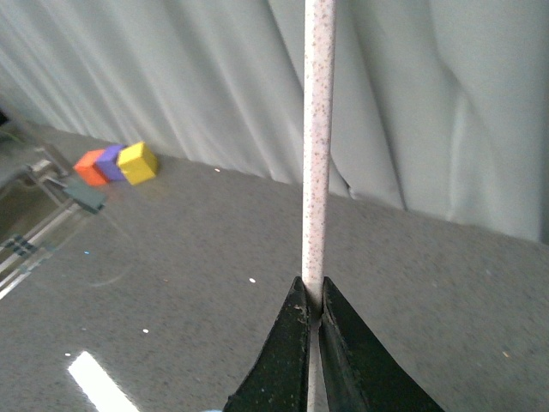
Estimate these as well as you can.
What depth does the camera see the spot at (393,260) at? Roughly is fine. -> Approximately 42 cm.
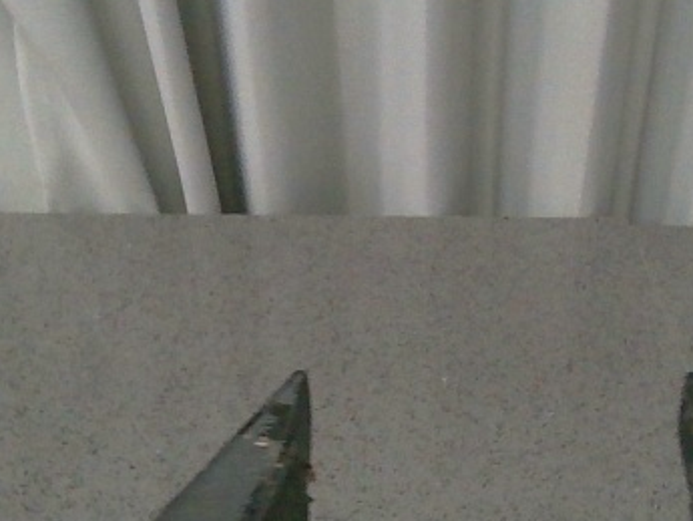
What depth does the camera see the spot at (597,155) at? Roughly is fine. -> Approximately 65 cm.
